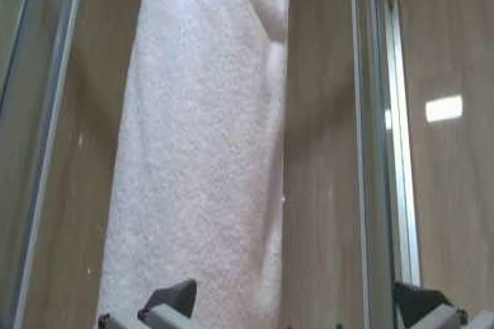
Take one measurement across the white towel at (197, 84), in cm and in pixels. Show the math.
True size ≈ 17.5 cm
Edges: (129, 79), (283, 91)
Apparent size = sqrt((283 - 129)^2 + (91 - 79)^2) = 154 px
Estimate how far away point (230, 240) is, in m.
0.403
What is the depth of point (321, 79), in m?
1.342
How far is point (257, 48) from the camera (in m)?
0.479
